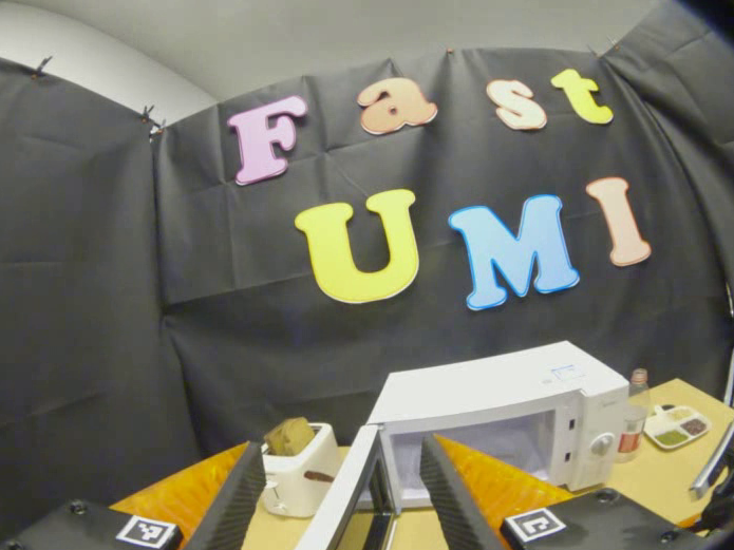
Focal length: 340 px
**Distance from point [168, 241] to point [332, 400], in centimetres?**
77.6

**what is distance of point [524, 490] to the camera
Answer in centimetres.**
8.5

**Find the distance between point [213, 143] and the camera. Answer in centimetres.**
103.9

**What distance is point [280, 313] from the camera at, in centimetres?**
92.4

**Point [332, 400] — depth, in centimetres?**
89.0

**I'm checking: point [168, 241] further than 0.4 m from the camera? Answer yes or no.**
Yes.

